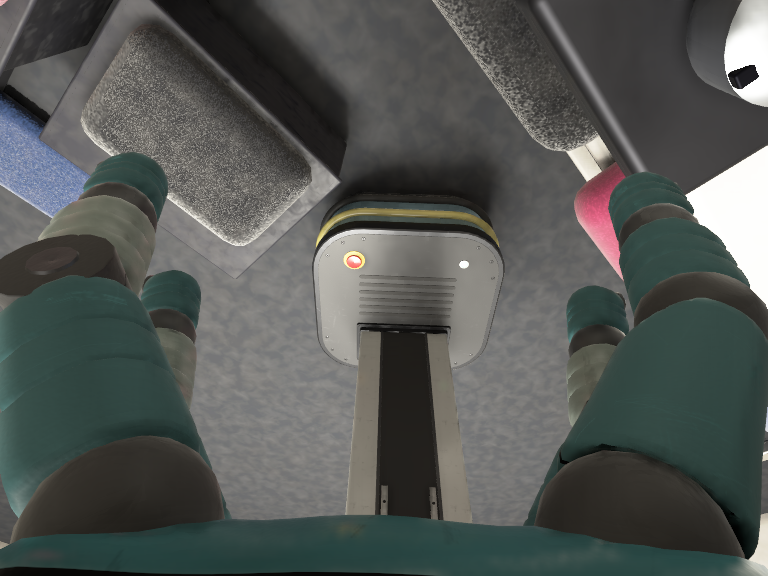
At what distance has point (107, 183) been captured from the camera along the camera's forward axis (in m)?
0.096

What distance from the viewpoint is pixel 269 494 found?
2.095 meters

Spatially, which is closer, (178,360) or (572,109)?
(178,360)

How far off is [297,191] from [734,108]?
2.513 ft

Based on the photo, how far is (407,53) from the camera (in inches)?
36.92

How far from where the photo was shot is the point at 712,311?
0.064 m

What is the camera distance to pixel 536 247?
1228 mm

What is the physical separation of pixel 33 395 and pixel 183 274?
0.089 meters

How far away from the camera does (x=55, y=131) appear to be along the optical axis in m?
0.832

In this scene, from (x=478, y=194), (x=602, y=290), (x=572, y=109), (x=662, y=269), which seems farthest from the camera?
(x=478, y=194)

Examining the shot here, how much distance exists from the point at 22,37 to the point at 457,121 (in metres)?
0.817

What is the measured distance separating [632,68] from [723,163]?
0.178 ft

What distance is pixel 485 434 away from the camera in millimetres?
1770

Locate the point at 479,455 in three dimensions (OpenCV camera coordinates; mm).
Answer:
(405, 711, 1863)

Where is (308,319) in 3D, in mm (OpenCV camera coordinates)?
(-242, 101, 1408)

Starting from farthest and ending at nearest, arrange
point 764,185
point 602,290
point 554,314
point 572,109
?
point 554,314 → point 572,109 → point 764,185 → point 602,290

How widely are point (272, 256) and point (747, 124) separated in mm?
1196

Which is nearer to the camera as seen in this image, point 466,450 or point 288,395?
point 288,395

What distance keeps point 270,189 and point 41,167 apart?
63.4cm

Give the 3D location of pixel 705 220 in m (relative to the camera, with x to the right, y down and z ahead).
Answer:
(0.153, -0.032, 0.209)

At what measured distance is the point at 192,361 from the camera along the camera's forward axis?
0.114 m

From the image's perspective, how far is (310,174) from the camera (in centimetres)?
86.0

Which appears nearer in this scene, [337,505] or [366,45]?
[366,45]
